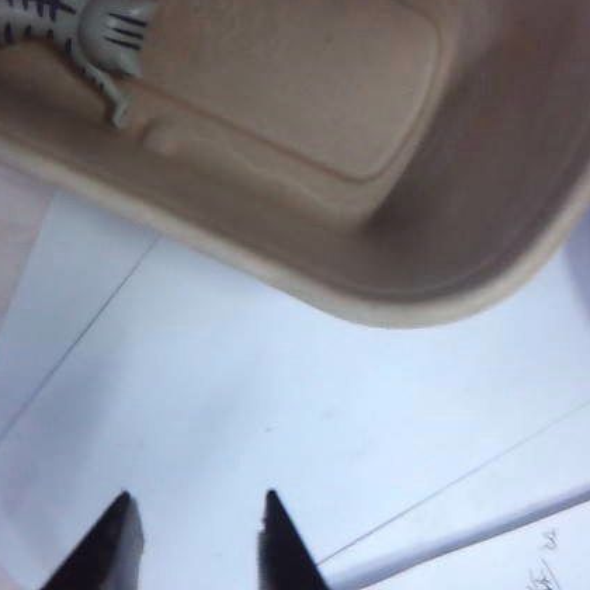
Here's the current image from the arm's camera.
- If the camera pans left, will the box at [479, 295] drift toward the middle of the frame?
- No
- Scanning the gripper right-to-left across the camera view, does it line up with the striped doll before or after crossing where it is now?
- After
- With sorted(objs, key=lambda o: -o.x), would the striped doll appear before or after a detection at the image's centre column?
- After
